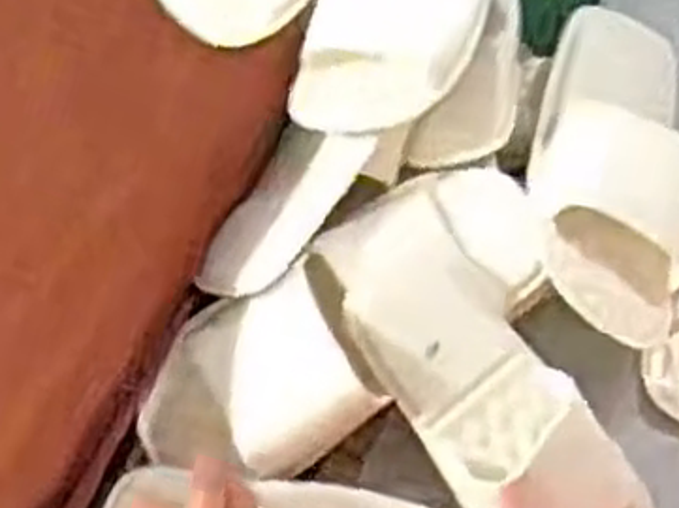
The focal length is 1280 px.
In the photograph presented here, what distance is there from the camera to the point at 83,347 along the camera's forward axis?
2.395 feet

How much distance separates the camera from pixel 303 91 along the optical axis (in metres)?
0.806

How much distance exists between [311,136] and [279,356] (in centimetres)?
16.1

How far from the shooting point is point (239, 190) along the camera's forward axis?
79.8cm

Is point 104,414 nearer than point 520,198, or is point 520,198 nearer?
point 104,414

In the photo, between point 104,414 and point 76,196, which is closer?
point 104,414

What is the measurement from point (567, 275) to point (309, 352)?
160 mm

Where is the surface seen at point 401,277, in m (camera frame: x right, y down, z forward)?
(0.037, 0.014, 0.769)

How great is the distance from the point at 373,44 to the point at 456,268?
147 millimetres

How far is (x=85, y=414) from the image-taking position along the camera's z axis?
2.293 feet

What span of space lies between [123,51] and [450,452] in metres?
0.329

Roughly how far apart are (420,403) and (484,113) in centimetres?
20.1

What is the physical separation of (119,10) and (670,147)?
366 millimetres

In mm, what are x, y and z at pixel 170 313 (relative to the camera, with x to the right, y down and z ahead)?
(-101, 35, 759)

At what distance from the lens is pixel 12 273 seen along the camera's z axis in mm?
749

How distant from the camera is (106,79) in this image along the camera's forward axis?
0.813m

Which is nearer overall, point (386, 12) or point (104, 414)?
point (104, 414)

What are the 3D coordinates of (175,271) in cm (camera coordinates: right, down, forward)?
(-9.8, 1.1, 76.3)

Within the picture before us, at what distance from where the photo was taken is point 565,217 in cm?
77.9

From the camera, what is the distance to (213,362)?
2.487ft

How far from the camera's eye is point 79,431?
2.284 ft
